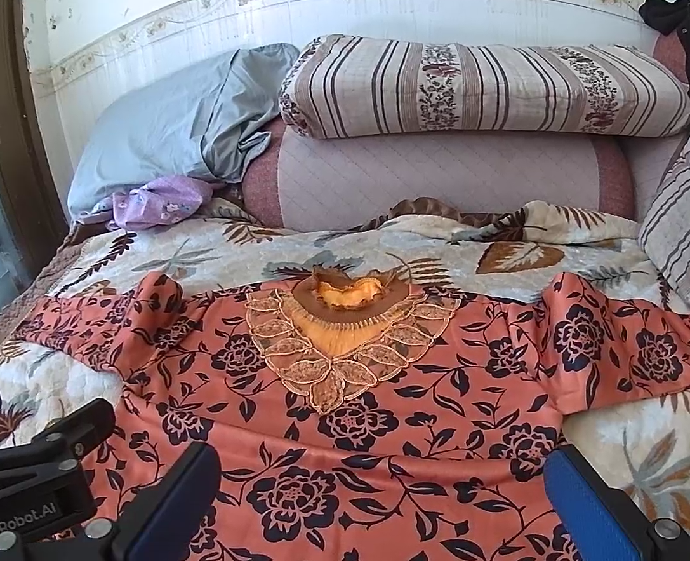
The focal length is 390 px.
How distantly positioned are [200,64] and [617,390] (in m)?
1.07

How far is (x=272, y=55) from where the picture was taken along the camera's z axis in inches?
33.44

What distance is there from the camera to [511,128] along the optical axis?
23.62 inches

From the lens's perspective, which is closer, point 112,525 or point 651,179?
point 112,525

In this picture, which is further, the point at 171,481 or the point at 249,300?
the point at 249,300

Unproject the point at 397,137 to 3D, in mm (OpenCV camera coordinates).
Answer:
(91, -262, 677)

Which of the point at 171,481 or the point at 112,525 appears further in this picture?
the point at 171,481

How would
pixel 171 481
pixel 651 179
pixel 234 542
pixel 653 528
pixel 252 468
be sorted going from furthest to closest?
pixel 651 179 → pixel 252 468 → pixel 234 542 → pixel 171 481 → pixel 653 528

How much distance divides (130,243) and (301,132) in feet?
1.38

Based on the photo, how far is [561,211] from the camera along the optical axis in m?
0.60

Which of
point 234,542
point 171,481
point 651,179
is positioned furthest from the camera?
point 651,179

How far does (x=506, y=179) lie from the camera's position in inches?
25.49

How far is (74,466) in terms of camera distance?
0.09 m

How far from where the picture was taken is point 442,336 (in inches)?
17.26

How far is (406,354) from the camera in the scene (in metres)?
0.42

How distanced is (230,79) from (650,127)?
88.2cm

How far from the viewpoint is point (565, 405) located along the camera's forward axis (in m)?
0.31

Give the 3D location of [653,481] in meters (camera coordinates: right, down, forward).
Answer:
(0.274, 0.172, 0.232)

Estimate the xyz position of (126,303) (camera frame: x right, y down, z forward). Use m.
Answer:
(-0.350, 0.027, 0.553)

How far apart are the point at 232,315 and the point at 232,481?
254mm

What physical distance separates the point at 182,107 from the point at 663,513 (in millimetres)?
1068

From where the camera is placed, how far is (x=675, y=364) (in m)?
0.33

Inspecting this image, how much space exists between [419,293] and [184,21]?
0.97 meters
